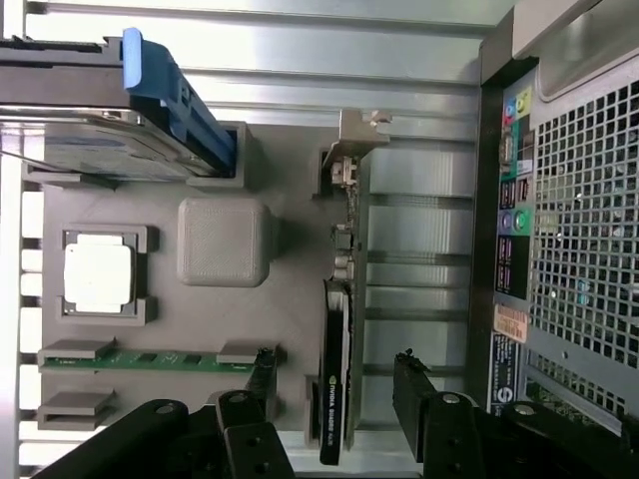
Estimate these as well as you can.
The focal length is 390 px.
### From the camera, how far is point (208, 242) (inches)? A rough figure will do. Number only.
5

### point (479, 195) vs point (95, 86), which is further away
point (479, 195)

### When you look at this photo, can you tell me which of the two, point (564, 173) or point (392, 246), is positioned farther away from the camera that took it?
point (392, 246)

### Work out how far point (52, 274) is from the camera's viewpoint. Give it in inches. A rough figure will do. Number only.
10

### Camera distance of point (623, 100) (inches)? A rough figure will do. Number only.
6

